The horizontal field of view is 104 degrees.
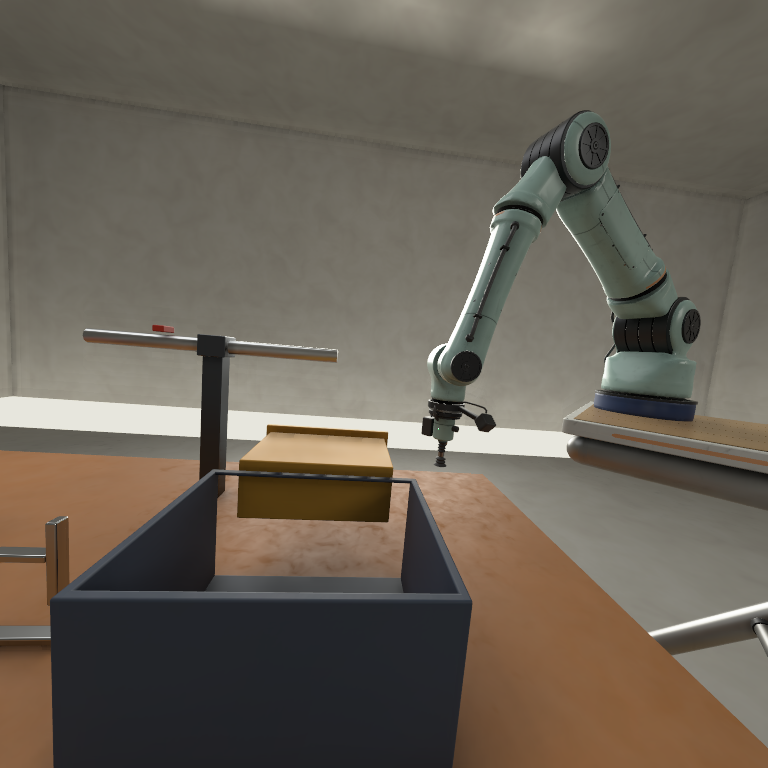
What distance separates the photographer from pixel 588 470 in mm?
3242

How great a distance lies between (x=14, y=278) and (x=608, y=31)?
7652 mm

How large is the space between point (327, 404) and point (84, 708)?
4649mm

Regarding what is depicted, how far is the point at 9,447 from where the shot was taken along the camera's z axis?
100.07 inches

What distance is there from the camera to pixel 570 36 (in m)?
2.81

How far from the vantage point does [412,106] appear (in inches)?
147.53

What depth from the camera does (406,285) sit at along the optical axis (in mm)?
4694

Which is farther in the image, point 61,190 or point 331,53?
point 61,190

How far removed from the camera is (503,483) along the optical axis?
2.68 m

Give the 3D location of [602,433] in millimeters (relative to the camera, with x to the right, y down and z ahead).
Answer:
(347, 79, 472)

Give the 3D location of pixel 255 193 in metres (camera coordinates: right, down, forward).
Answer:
(-1.889, -2.800, 4.368)

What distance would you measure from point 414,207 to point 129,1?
351.2 centimetres

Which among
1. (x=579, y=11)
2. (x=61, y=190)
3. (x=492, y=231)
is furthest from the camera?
(x=61, y=190)

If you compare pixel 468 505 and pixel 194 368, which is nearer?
pixel 468 505

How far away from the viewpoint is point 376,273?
4.63m

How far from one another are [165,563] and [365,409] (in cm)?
456.9

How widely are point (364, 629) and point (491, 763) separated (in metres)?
0.17

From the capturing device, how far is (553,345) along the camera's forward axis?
5009 mm

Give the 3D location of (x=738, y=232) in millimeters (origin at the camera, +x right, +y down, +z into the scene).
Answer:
(6080, -2598, 5098)

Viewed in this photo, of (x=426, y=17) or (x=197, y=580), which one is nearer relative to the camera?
(x=197, y=580)

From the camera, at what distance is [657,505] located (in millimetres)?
2494

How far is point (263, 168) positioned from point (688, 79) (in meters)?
5.11

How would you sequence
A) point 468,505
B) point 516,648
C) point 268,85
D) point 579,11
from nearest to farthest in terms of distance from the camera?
point 516,648, point 468,505, point 579,11, point 268,85
